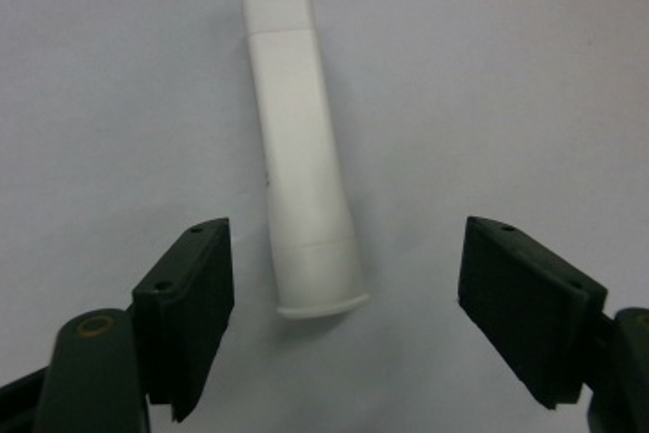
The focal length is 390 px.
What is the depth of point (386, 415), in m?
0.126
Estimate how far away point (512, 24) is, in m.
0.137
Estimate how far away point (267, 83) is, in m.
0.106
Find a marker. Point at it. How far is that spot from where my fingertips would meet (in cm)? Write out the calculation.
Where the fingertips would meet: pixel (348, 242), depth: about 11.4 cm
Marker: pixel (309, 163), depth: about 10.6 cm
Forward = object depth - fingertip depth = 10.6 - 11.4 = -0.8 cm
Right of the fingertips: about -1.1 cm
Down from the fingertips: about -2.2 cm
Total distance = sqrt(forward^2 + right^2 + down^2) = sqrt((-0.8)^2 + (-1.1)^2 + (-2.2)^2) = 2.6 cm
